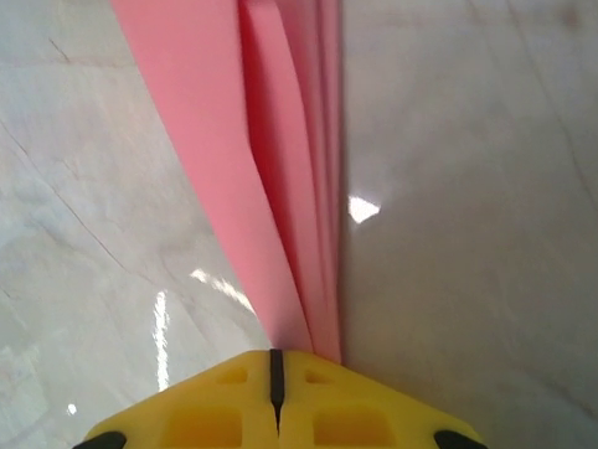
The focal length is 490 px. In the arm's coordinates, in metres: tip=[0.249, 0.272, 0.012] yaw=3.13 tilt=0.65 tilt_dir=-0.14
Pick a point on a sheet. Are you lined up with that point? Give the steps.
Sheet: at (202, 83)
Where the gripper would land if lowered straight down: (289, 368)
Offset right in the image ≈ -0.015 m
Offset up in the image ≈ 0.054 m
Image right, in the arm's axes = (cos(yaw), sin(yaw)) = (cos(3.13), sin(3.13)) = (-1.000, 0.012)
Image up, in the arm's axes = (-sin(yaw), cos(yaw)) = (-0.012, -1.000)
Move = offset right × image right + offset up × image up = -0.015 × (-1.000, 0.012) + 0.054 × (-0.012, -1.000) = (0.014, -0.054) m
Target = tip + move = (0.249, 0.272) + (0.014, -0.054) = (0.263, 0.218) m
Length of the move = √(0.014² + (-0.054)²) = 0.056 m
Lined up (within 0.02 m)? 0.056 ≥ 0.02, so no
